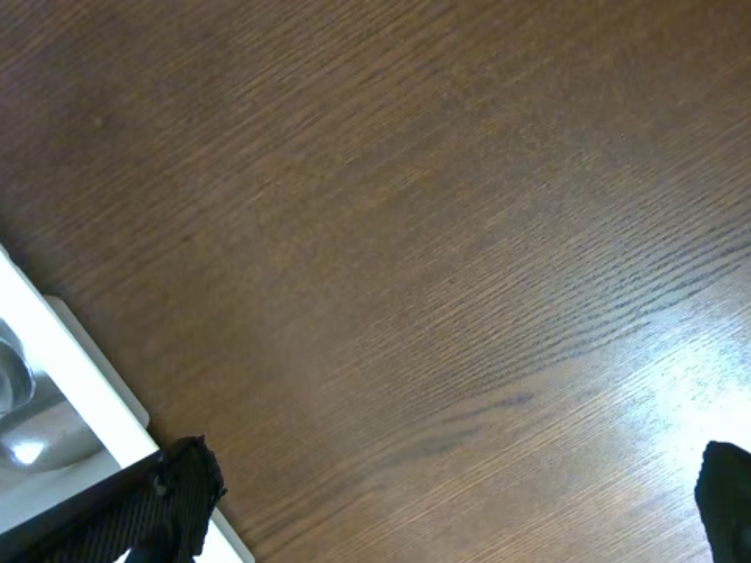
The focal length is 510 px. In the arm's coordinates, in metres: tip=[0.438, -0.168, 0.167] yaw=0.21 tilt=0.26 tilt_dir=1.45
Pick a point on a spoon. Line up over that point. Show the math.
Spoon: pixel (41, 438)
Where the gripper would land: (424, 286)
Offset right in the picture ≈ -0.190 m
Offset up in the picture ≈ -0.071 m
Picture right, in the arm's axes = (cos(yaw), sin(yaw)) = (cos(0.21), sin(0.21)) = (0.978, 0.208)
Picture up, in the arm's axes = (-sin(yaw), cos(yaw)) = (-0.208, 0.978)
Move = offset right × picture right + offset up × picture up = -0.190 × (0.978, 0.208) + (-0.071) × (-0.208, 0.978) = (-0.171, -0.109) m
New position = tip + move = (0.438, -0.168) + (-0.171, -0.109) = (0.267, -0.277) m
Length of the move = √((-0.171)² + (-0.109)²) = 0.203 m
Lined up already (within 0.02 m)? 0.203 ≥ 0.02, so no
